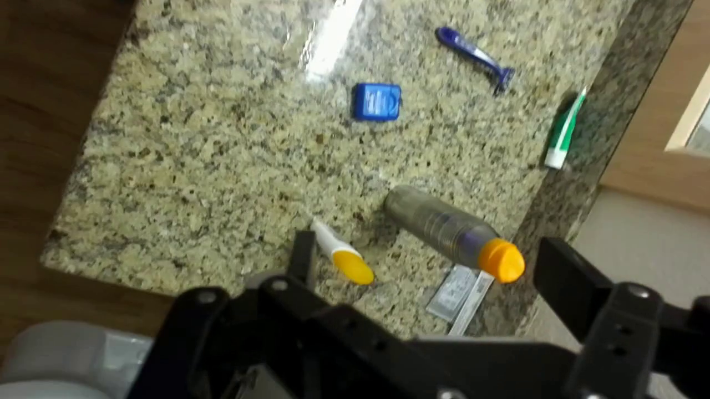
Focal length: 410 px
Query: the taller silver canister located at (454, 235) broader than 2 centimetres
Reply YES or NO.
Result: YES
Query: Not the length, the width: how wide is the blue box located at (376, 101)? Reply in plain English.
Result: Width-wise, the blue box located at (376, 101) comes in at 5.6 centimetres.
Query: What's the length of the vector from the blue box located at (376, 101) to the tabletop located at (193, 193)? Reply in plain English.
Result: The distance of the blue box located at (376, 101) from the tabletop located at (193, 193) is about 21.9 centimetres.
